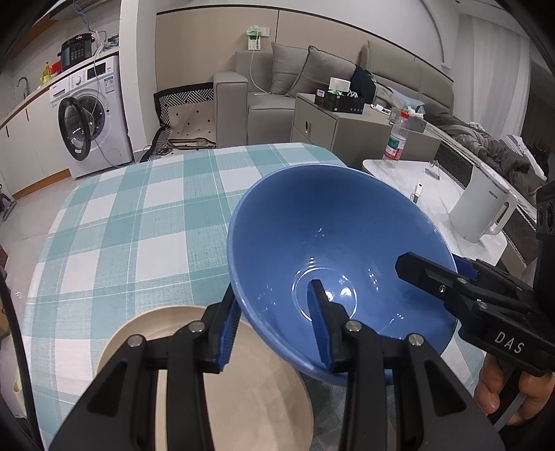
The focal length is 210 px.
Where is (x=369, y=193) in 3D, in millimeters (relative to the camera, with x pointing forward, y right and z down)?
(176, 84, -33)

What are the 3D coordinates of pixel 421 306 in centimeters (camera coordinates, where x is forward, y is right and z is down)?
(13.1, 11.5, 6.0)

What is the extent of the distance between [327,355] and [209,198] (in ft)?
1.05

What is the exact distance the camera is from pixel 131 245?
0.26 m

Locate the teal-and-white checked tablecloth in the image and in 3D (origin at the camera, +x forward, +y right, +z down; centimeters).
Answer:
(139, 215), at (30.3, -22.9, -2.5)

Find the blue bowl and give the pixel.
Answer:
(333,250)

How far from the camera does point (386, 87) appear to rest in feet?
4.18

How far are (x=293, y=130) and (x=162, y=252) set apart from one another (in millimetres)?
1007

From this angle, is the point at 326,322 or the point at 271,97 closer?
the point at 326,322

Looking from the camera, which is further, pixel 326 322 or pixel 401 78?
pixel 401 78

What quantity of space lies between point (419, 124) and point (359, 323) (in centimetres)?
106.9

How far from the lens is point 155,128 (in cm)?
143.9

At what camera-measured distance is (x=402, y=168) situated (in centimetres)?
72.5

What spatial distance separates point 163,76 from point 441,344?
2128 millimetres

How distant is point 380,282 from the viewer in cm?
17.2

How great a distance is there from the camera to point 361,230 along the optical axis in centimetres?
18.6

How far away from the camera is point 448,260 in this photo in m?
0.13

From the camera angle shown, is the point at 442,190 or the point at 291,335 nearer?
the point at 291,335

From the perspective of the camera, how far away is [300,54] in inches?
48.18
